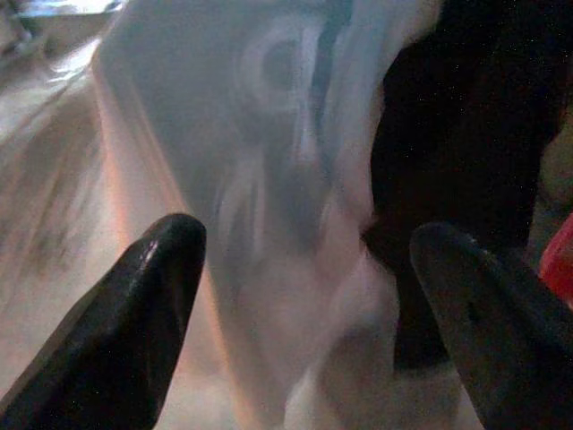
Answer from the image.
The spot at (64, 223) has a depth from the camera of 99.3 centimeters.
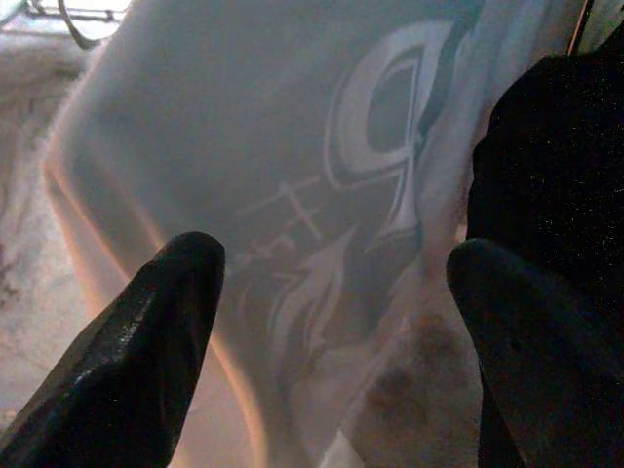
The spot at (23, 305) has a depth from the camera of 75.9 centimeters.
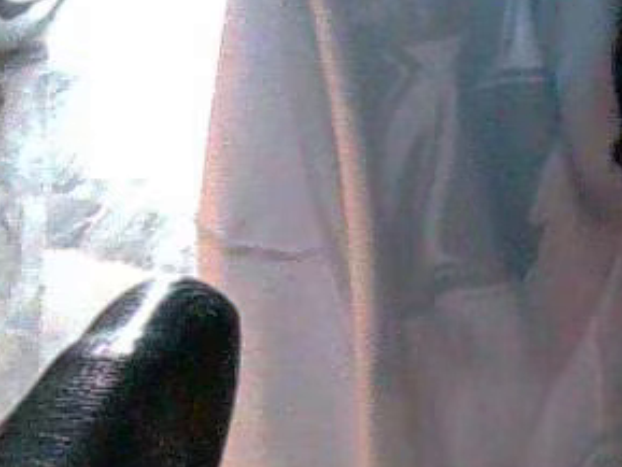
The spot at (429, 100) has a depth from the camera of 37.8 centimeters.
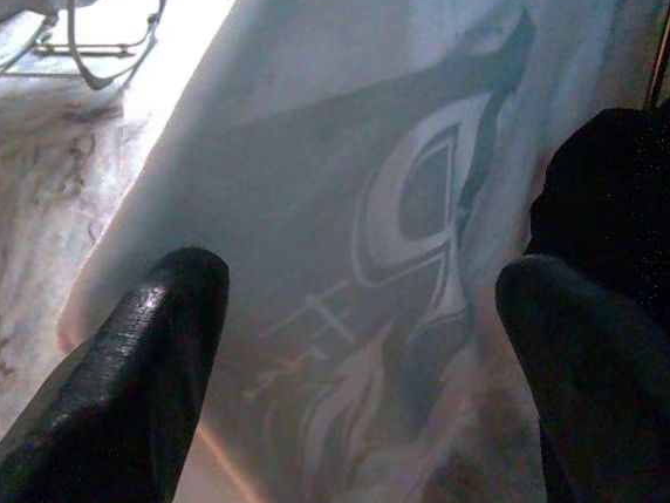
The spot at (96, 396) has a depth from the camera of 5.6 centimeters.
